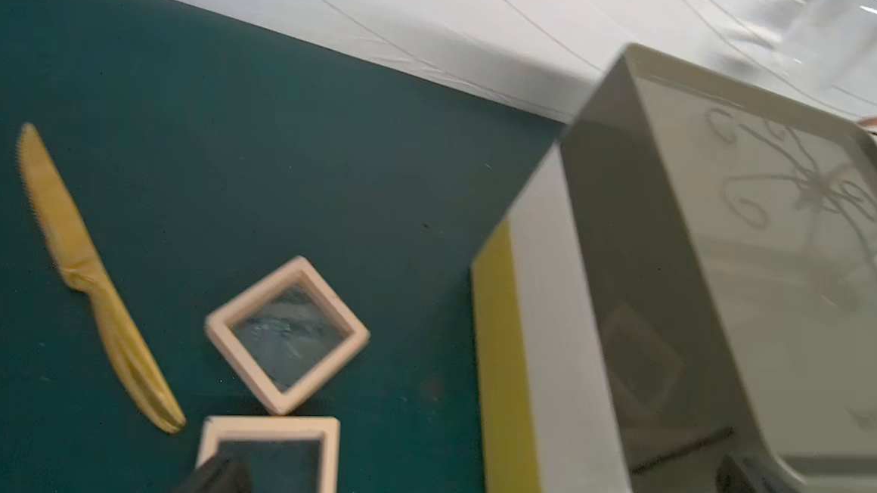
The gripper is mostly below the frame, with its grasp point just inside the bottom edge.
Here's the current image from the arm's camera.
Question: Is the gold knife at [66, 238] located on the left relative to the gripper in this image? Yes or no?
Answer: yes

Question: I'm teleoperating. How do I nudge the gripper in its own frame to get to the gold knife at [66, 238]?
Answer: 250 mm to the left, 65 mm down, 198 mm forward

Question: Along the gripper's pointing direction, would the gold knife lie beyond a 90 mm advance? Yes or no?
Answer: yes

